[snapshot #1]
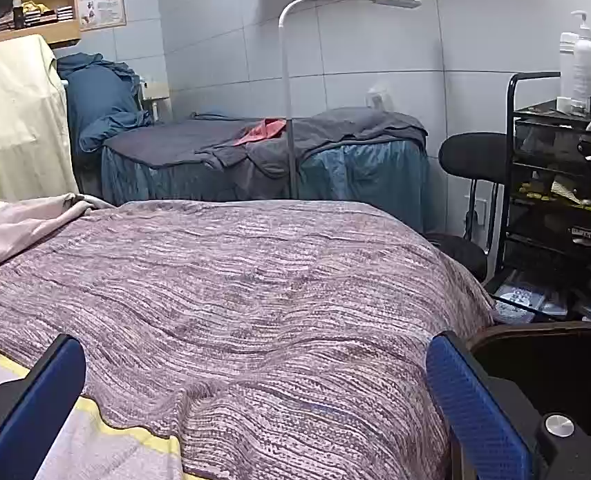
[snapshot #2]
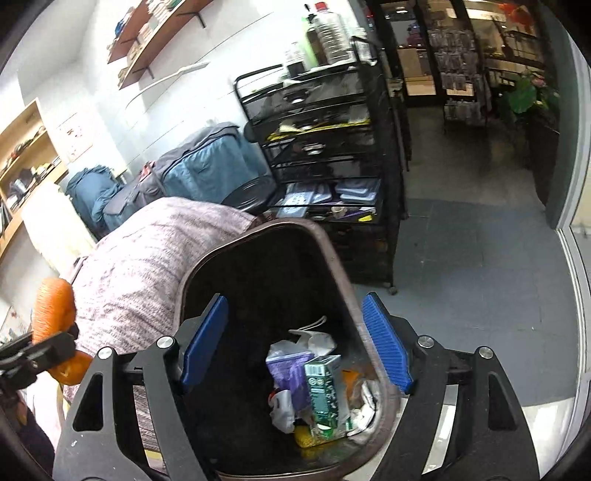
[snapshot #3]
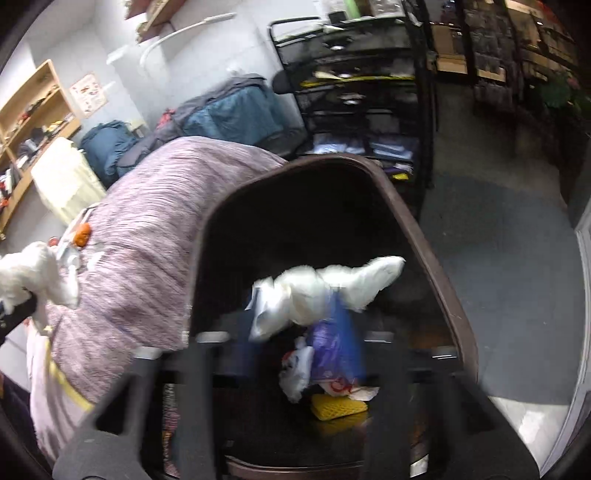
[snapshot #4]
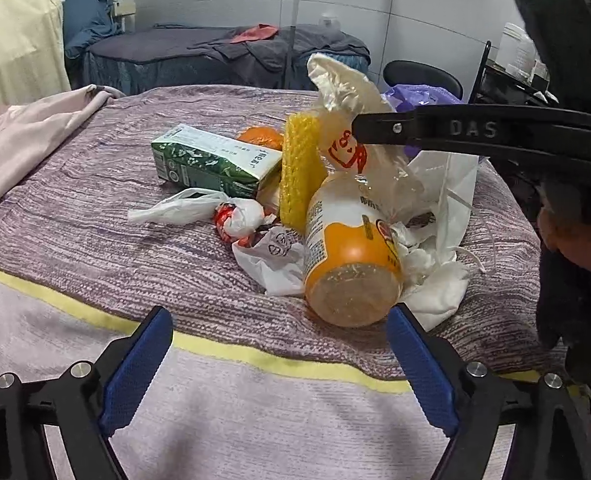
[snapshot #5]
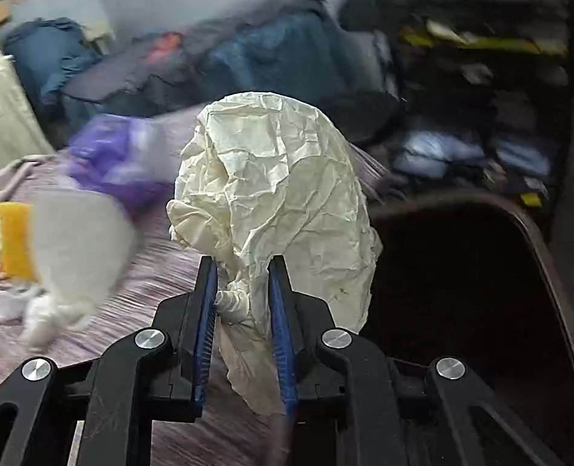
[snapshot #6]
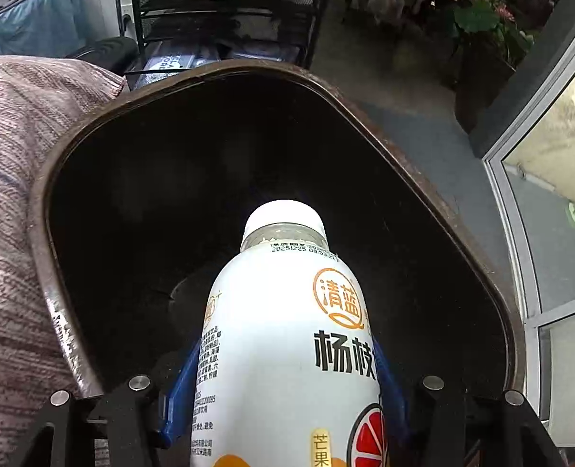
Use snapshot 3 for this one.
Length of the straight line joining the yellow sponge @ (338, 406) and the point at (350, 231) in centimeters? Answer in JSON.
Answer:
{"estimate_cm": 26.9}
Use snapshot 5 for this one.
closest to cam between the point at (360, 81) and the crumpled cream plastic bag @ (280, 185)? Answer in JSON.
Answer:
{"estimate": "crumpled cream plastic bag @ (280, 185)"}
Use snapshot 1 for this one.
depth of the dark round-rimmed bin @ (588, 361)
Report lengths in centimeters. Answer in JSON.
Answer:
{"estimate_cm": 35.6}
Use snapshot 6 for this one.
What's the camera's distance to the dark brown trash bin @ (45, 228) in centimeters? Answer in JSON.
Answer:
{"estimate_cm": 11.0}
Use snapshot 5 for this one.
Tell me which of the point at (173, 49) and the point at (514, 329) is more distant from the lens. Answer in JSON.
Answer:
{"estimate": "point at (173, 49)"}
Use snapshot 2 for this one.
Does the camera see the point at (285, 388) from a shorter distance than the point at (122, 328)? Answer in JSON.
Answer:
{"estimate": false}
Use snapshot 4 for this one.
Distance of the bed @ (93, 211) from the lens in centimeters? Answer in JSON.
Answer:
{"estimate_cm": 25.6}
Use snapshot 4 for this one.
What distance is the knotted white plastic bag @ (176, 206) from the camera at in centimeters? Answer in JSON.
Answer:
{"estimate_cm": 21.6}
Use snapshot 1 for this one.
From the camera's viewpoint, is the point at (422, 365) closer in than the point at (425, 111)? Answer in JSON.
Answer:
{"estimate": true}
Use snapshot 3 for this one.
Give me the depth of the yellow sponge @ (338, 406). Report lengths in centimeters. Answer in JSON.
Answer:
{"estimate_cm": 27.1}
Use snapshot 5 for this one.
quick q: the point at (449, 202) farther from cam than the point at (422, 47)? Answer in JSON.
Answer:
{"estimate": false}
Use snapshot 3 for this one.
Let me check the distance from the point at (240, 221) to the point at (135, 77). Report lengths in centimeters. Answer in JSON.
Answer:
{"estimate_cm": 274.0}
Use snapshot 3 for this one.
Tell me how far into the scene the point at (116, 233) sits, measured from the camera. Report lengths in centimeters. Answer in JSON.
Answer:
{"estimate_cm": 21.6}
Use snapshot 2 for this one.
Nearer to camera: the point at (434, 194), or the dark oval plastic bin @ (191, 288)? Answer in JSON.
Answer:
{"estimate": "dark oval plastic bin @ (191, 288)"}
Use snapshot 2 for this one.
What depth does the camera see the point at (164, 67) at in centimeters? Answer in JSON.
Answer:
{"estimate_cm": 102.0}
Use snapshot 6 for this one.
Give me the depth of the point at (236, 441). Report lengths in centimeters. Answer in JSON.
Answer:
{"estimate_cm": 5.9}
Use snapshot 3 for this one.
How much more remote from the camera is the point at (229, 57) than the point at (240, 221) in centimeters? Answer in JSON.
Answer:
{"estimate_cm": 70.9}
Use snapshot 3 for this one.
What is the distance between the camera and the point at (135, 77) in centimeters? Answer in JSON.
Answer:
{"estimate_cm": 153.0}
